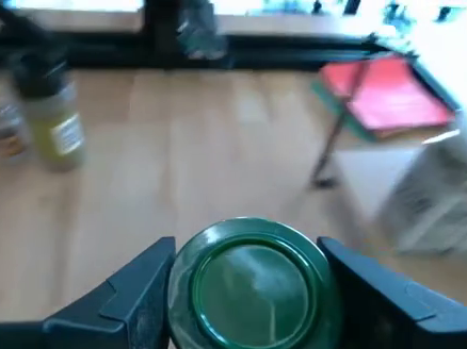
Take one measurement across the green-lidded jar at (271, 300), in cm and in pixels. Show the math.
Real size ≈ 4.2 cm
Endpoints: (167, 300), (339, 300)
Size in pixels = 339 - 167 = 172 px
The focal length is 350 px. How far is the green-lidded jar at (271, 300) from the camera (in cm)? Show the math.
Distance from the camera = focal length × real size / size in pixels = 350 × 4.2 / 172 = 8.5 cm
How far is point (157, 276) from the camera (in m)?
0.079
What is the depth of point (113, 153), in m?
0.361
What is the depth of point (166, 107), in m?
0.416
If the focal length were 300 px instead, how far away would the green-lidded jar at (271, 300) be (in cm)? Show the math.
Distance from the camera = focal length × real size / size in pixels = 300 × 4.2 / 172 = 7.3 cm
